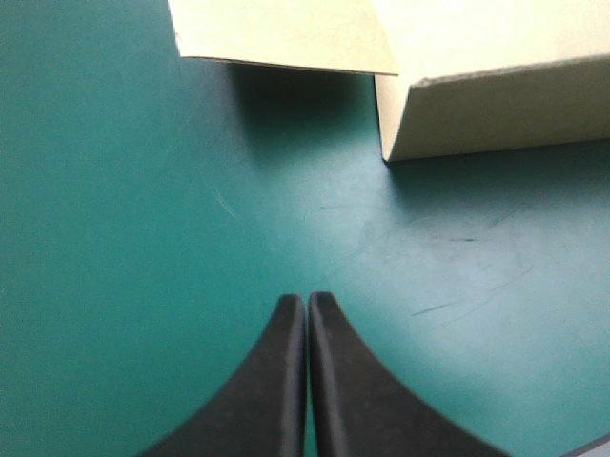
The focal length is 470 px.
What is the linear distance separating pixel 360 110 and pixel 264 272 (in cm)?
8.4

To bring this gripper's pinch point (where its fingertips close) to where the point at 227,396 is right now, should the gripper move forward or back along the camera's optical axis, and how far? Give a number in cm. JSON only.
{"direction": "back", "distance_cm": 4.6}

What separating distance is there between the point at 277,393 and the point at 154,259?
0.478ft

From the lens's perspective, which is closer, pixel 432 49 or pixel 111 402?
pixel 432 49

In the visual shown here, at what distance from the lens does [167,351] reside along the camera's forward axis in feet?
0.647

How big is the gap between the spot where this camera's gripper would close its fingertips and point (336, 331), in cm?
2.7

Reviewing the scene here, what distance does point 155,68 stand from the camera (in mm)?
228

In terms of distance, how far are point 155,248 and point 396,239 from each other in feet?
0.342

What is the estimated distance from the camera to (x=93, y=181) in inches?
8.60

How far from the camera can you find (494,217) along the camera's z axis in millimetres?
194

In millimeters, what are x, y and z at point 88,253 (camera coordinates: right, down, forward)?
(-95, 22, 211)

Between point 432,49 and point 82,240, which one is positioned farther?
point 82,240

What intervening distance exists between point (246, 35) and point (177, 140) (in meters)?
0.076

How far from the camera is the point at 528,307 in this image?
185 millimetres

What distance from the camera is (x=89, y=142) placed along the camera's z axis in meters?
0.223

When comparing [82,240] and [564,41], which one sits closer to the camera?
[564,41]

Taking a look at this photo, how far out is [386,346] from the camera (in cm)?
18.8

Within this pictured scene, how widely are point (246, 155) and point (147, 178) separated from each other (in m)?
0.047

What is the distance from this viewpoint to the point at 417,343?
0.612 feet

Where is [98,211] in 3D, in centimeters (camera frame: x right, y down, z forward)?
(-9.2, 0.3, 21.5)

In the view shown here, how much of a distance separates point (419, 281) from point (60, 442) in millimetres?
160

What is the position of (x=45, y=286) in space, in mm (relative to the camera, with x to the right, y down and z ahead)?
(-113, 36, 210)

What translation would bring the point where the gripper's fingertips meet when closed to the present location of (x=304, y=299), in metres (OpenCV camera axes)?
(0.000, 0.006, 0.066)

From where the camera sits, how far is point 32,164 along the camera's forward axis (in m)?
0.224

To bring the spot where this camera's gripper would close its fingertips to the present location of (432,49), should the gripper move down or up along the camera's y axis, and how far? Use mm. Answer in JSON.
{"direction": "up", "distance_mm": 78}
